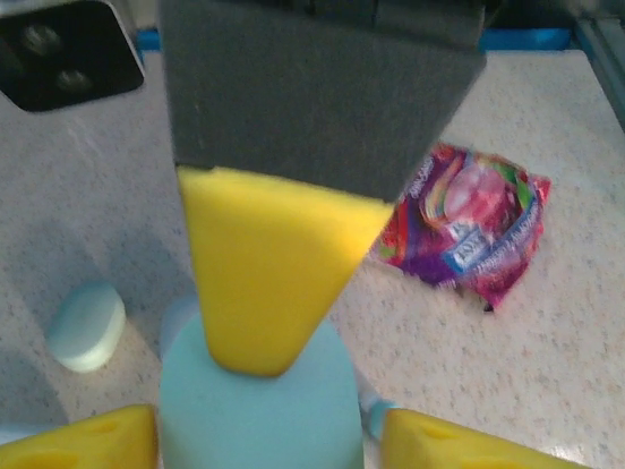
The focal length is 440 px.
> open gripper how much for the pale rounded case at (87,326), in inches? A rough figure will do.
2 in wide.
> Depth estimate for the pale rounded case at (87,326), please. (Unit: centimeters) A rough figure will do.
Close to 27 cm.
